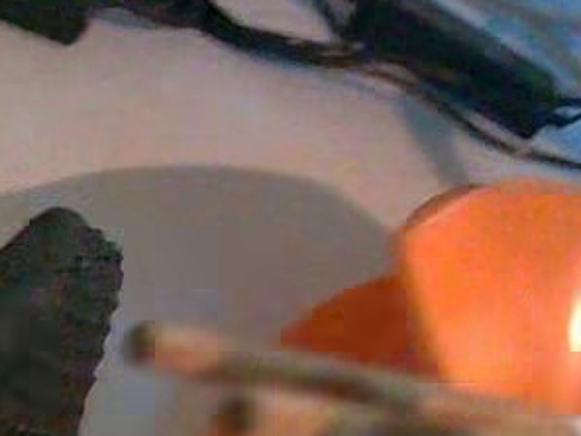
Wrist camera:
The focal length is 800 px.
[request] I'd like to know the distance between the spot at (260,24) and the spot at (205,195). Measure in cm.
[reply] 16.0 cm
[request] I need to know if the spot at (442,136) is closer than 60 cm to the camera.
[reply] Yep
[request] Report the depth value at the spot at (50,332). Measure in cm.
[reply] 8.0 cm
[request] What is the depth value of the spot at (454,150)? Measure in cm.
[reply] 42.1 cm
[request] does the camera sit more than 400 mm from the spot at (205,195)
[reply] Nope
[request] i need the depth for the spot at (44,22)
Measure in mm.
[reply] 302 mm
